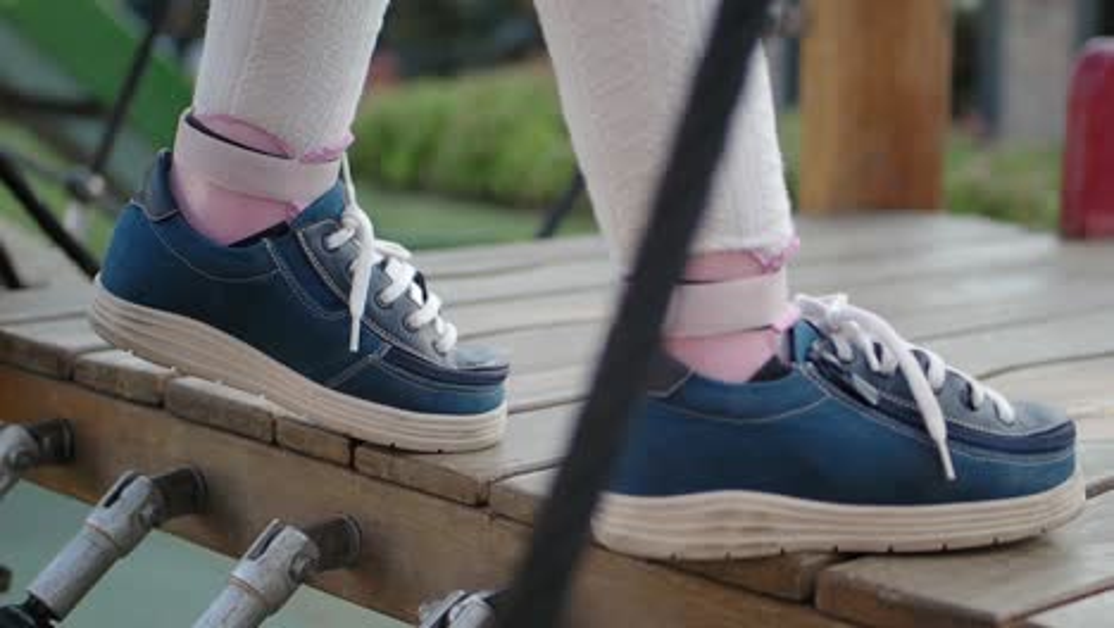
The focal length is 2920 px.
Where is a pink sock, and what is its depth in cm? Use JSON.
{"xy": [236, 205], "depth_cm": 136.2}
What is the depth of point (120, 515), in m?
1.47
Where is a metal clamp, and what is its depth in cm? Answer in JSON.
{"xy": [115, 534], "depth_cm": 146.1}
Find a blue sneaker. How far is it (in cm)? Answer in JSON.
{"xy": [839, 455], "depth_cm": 121.7}
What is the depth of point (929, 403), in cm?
122.8
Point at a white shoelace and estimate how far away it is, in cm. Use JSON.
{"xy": [896, 360], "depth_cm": 124.4}
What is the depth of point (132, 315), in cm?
136.6
